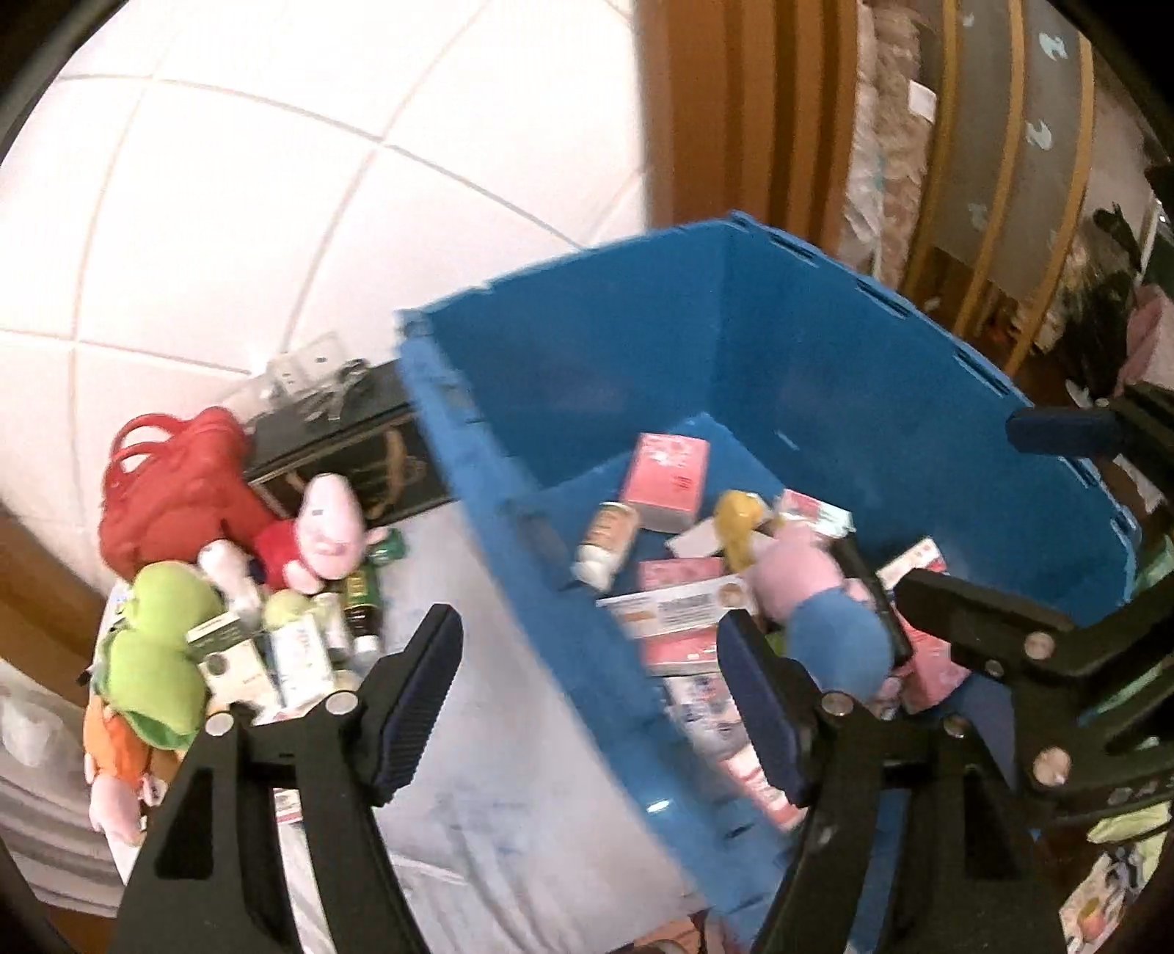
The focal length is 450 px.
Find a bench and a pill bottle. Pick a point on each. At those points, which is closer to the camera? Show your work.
Bench: at (470, 771), depth ≈ 39.1 cm
Pill bottle: at (610, 544), depth ≈ 48.5 cm
Compare the depths: 39.1 < 48.5
Closer to the camera: bench
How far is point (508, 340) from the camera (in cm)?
42.1
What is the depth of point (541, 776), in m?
0.385
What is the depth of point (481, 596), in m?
0.510
